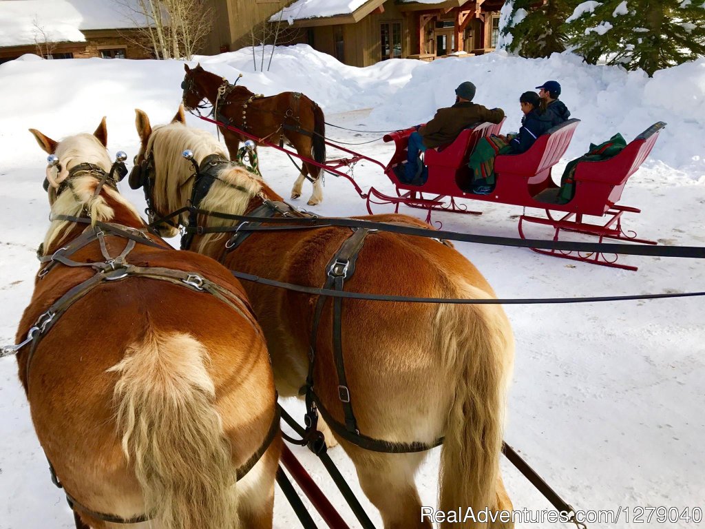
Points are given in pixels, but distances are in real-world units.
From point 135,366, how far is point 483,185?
4.86 metres

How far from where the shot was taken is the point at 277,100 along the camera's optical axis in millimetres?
7094

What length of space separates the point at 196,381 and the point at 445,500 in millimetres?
946

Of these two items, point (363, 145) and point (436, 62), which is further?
point (436, 62)

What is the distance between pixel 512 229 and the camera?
5949 mm

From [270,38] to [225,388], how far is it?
854 inches

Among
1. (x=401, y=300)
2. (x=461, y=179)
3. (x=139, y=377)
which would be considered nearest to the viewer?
(x=139, y=377)

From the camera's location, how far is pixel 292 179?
8.22m

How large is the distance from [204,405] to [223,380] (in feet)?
0.41

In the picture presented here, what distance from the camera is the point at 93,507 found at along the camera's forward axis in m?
1.33

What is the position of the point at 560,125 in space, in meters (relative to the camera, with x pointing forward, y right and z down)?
(5.09, 2.25, -1.50)

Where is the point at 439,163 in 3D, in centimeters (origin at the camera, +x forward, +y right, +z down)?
(551, 102, -118)

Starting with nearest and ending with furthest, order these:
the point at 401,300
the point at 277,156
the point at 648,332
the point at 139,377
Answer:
the point at 139,377
the point at 401,300
the point at 648,332
the point at 277,156

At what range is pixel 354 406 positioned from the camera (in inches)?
64.1

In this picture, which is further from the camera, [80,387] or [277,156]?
[277,156]

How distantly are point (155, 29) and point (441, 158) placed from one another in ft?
55.4

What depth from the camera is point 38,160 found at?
930cm

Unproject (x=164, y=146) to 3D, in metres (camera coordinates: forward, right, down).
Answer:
(2.75, -1.10, -0.69)

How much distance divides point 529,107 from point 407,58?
692 inches

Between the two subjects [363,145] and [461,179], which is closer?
[461,179]

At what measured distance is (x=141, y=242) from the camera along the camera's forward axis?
2000 mm

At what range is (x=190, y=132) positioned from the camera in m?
2.76

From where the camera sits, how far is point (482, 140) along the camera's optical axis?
530 cm
